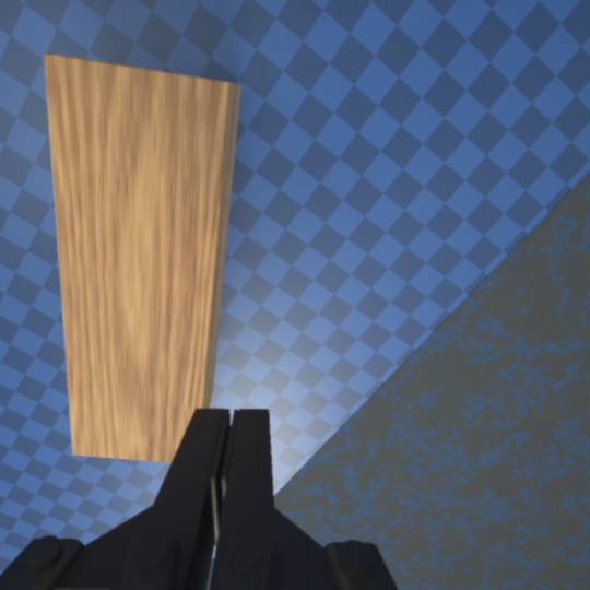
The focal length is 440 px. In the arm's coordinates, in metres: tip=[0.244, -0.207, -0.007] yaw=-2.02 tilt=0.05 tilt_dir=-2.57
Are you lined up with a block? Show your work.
Block: at (139, 247)
Spot straight below the gripper: (250, 287)
Gap right in the image ≈ -0.027 m
Gap up in the image ≈ 0.031 m
Image right, in the arm's axes = (cos(yaw), sin(yaw)) = (cos(-2.02), sin(-2.02)) = (-0.434, -0.901)
Image up, in the arm's axes = (-sin(yaw), cos(yaw)) = (0.901, -0.434)
Move = gap right * image right + gap up * image up = -0.027 * (-0.434, -0.901) + 0.031 * (0.901, -0.434) = (0.040, 0.011) m
New position = tip + move = (0.244, -0.207) + (0.040, 0.011) = (0.284, -0.196) m
Length of the move = sqrt(0.040^2 + 0.011^2) = 0.041 m
Lined up (within 0.02 m)? 0.041 >= 0.02, so no
